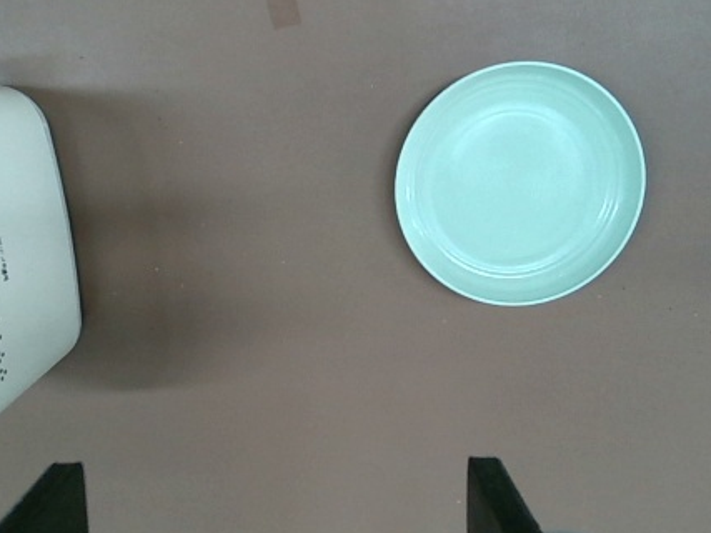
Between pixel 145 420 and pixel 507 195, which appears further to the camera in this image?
pixel 145 420

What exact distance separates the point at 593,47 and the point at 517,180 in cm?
12.0

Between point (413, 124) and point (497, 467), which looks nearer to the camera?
point (497, 467)

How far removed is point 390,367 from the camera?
59.2 centimetres

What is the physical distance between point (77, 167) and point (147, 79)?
10.1cm

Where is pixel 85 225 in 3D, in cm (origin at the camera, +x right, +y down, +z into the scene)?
(-24.0, -3.6, 56.1)

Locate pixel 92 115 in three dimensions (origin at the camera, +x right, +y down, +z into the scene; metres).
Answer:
(-0.226, -0.129, 0.534)

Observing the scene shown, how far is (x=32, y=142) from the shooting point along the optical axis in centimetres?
49.3

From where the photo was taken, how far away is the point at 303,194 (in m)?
0.550

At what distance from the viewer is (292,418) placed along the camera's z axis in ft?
1.997

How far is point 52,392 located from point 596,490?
521mm

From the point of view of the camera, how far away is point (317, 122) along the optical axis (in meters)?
0.534

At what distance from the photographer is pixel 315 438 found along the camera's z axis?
61.4cm

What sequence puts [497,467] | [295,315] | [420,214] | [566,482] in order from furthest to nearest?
[566,482], [295,315], [420,214], [497,467]

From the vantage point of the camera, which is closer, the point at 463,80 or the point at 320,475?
the point at 463,80

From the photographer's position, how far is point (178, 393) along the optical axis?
604 mm

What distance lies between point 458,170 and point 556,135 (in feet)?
0.274

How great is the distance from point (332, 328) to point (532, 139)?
236mm

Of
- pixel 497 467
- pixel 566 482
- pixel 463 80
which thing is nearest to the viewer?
pixel 497 467

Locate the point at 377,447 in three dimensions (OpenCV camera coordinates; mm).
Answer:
(19, 168, 615)

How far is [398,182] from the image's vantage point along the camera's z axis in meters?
0.523

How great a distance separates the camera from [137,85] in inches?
20.76

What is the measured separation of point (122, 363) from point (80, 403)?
62 mm
